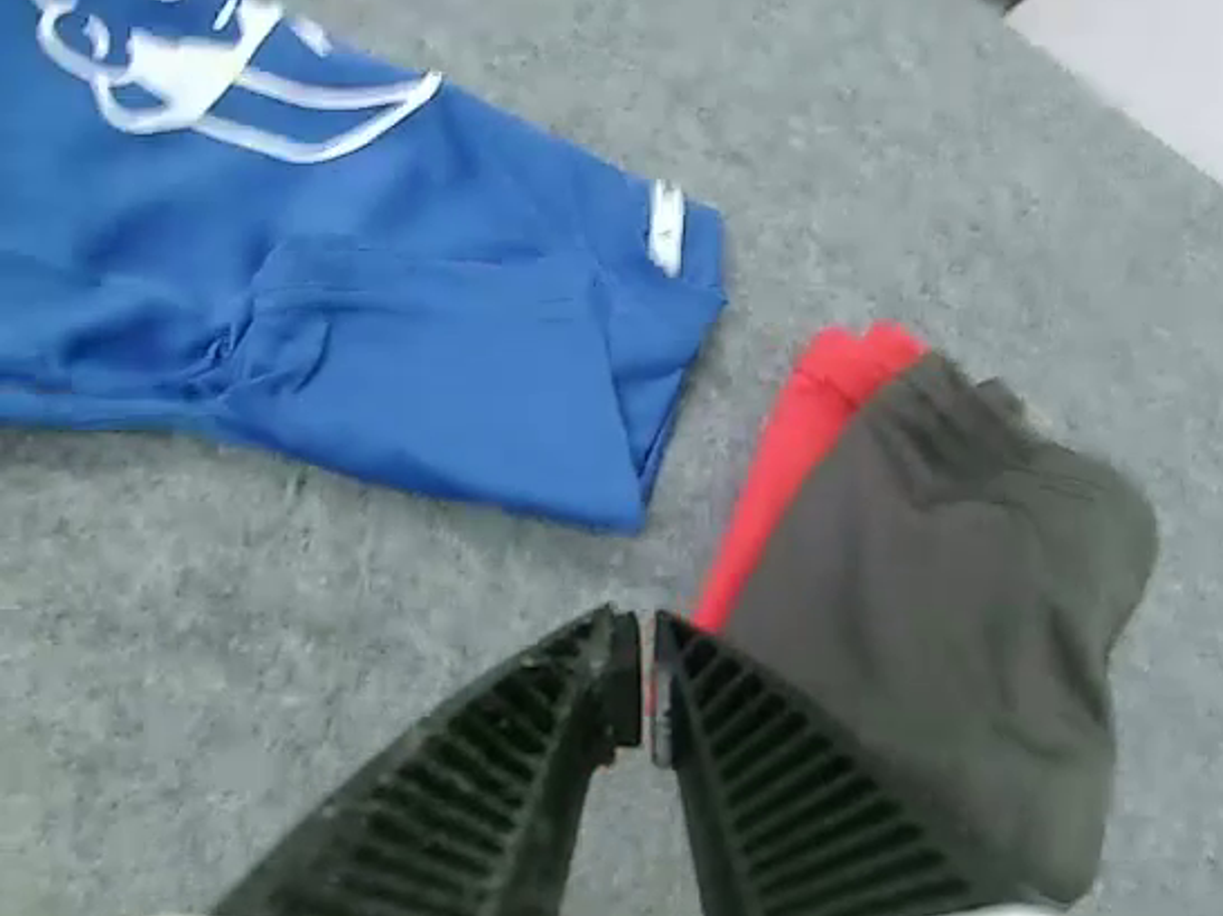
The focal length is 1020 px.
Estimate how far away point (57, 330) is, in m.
0.29
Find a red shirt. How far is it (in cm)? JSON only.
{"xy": [785, 469], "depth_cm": 37.3}
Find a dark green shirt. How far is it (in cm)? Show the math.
Pixel: (941, 617)
Edge pixels: (796, 491), (1112, 720)
Span in pixels = √((1112 − 796)² + (720 − 491)²) = 390 px
Actual span ≈ 14.6 cm
Distance from the camera = focal length × actual span ÷ span in pixels = 1020 × 14.6 ÷ 390 = 38.2 cm
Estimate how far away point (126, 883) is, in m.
0.27
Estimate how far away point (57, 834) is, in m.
0.27
